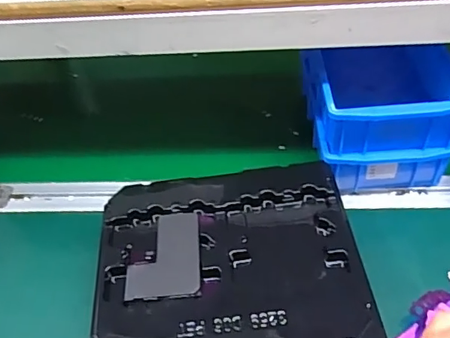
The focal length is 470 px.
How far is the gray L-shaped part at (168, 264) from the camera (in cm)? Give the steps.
Edge pixels: (161, 215), (161, 298)
Actual size ≈ 7.0 cm
Size in the image = 298 - 215 = 83 px
Depth = focal length * actual size / size in the image = 470 * 7.0 / 83 = 39.6 cm
